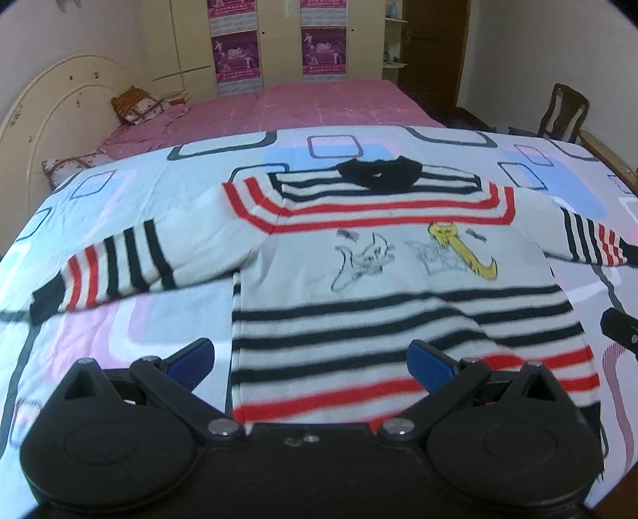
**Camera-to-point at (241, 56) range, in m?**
1.978m.

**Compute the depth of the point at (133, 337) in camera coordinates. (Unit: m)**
0.287m.

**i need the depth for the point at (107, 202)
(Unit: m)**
0.474m.

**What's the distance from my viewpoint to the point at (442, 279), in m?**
0.334m.

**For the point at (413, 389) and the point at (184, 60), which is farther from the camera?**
The point at (184, 60).

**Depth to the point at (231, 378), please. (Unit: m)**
0.256m.

